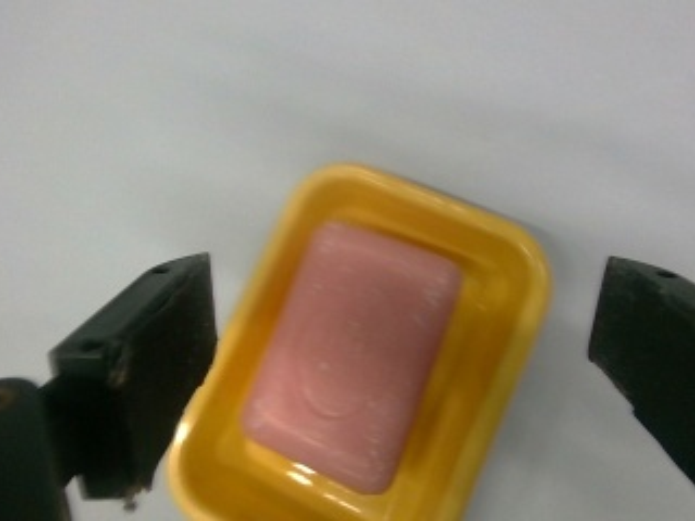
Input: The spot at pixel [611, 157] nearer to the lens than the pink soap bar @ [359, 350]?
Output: No.
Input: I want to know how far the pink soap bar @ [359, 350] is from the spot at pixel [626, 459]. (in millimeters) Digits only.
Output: 108
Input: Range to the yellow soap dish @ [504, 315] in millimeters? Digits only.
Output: 158
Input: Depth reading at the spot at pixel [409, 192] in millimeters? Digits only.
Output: 162
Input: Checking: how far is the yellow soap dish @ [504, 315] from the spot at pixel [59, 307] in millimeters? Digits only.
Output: 190
